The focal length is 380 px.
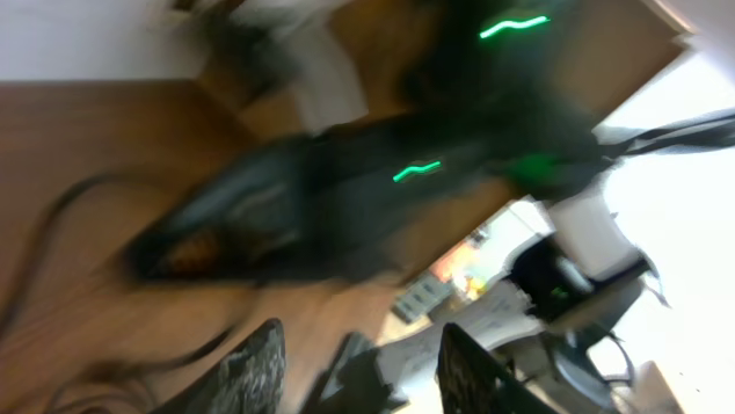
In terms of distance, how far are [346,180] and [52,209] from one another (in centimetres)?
57.4

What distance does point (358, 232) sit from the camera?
0.174 m

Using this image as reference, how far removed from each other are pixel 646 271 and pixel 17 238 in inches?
29.06

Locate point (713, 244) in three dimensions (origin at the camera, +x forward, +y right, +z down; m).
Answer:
(2.225, 2.078, 0.223)

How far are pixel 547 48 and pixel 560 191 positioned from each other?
0.326 ft

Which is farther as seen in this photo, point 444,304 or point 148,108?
point 444,304

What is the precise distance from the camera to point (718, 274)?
89.40 inches

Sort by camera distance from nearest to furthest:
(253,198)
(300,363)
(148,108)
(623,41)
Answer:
(253,198)
(300,363)
(623,41)
(148,108)

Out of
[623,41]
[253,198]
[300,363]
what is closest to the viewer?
[253,198]

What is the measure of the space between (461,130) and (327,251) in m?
0.098

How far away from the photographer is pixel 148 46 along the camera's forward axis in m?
0.843

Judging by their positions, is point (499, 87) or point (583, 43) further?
point (583, 43)

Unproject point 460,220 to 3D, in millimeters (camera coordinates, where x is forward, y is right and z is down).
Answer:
(977, 242, 36)

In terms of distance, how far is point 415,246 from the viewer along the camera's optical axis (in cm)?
104.3

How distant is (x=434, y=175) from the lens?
19.7 centimetres

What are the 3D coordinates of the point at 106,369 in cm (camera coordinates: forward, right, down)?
(44.1, -30.8, 19.1)

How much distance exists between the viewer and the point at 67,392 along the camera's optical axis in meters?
0.405

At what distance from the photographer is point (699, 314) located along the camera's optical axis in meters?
2.372

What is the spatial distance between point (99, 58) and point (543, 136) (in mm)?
882

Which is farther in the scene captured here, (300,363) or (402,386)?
(300,363)

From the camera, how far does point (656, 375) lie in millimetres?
2559

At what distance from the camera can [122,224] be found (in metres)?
0.592

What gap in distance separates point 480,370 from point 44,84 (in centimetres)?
92.1
